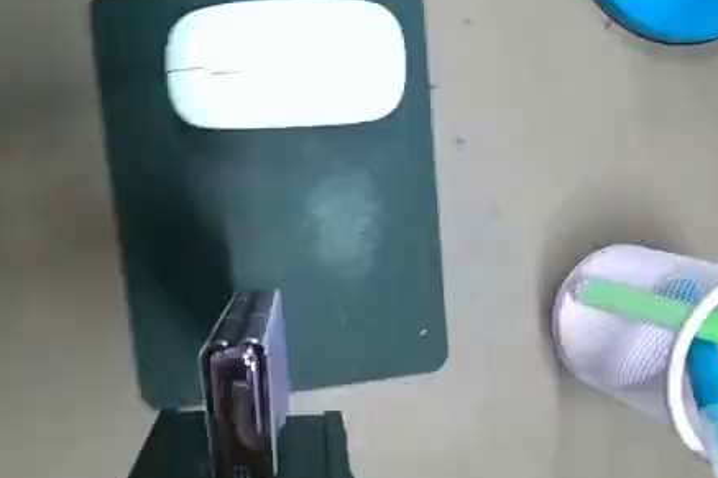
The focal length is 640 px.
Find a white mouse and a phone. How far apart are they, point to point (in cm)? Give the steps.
White mouse: pixel (283, 61), depth ≈ 28.9 cm
Phone: pixel (248, 372), depth ≈ 12.0 cm
Gap in the image plane ≈ 10.8 cm
Depth gap = 28.9 − 12.0 = 16.9 cm
Distance = √(gap in the image plane² + depth gap²) = √(10.8² + 16.9²) = 20.1 cm
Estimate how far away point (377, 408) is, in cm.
34.3
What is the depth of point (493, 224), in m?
0.339
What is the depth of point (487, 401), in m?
0.352
